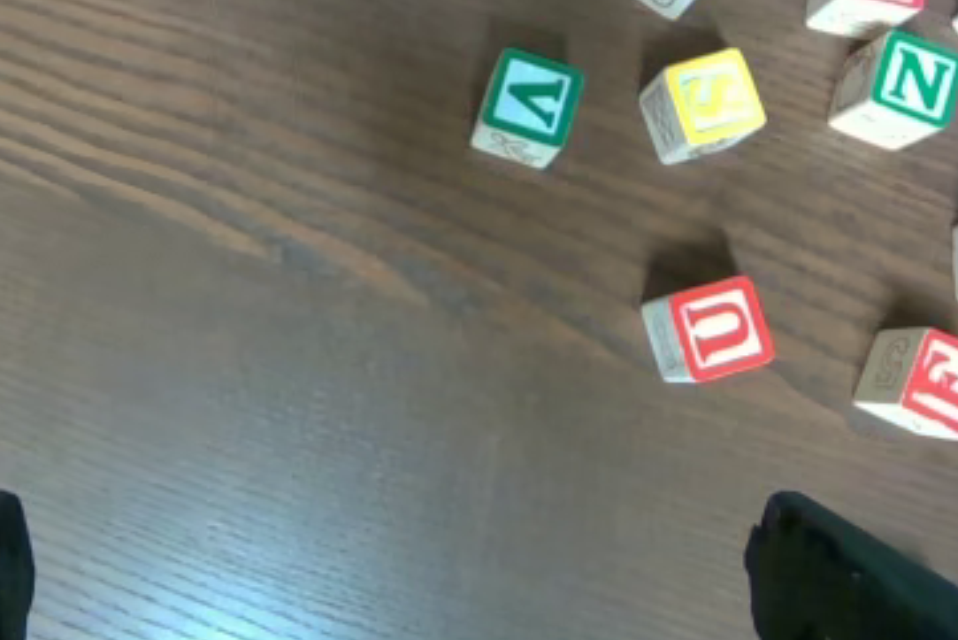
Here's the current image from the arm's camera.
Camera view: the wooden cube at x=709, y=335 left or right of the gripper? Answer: right
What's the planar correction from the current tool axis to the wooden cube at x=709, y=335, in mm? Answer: 110 to the right, 84 down
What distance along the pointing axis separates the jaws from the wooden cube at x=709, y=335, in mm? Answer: 176
